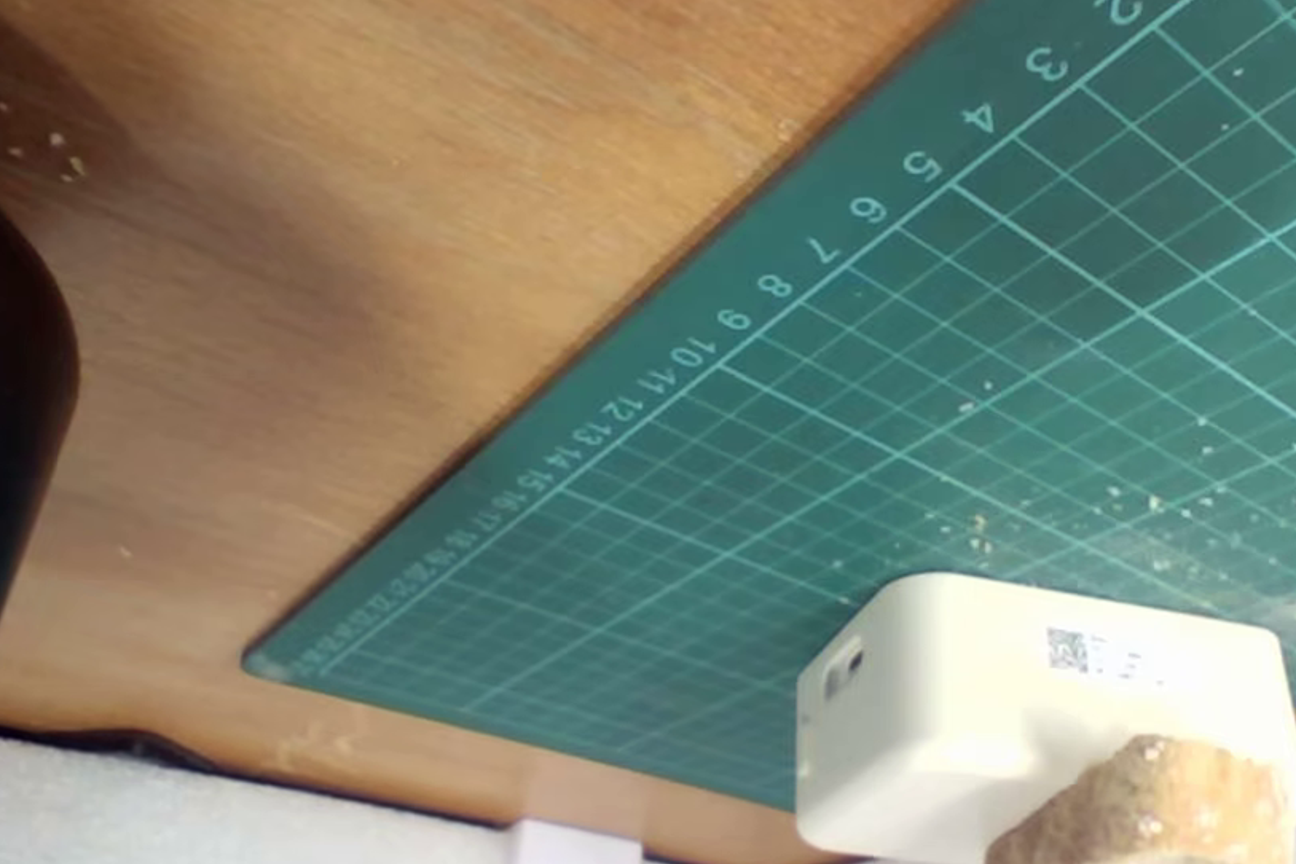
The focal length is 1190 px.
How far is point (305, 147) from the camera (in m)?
0.224
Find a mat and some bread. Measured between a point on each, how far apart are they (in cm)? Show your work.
Mat: at (867, 369), depth ≈ 26.9 cm
Bread: at (1146, 852), depth ≈ 30.6 cm
Gap across the image ≈ 13.9 cm
Depth gap = 30.6 - 26.9 = 3.7 cm
Straight-line distance = √(gap across the image² + depth gap²) = √(13.9² + 3.7²) = 14.4 cm
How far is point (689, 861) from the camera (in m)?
0.678
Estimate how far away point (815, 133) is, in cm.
21.6
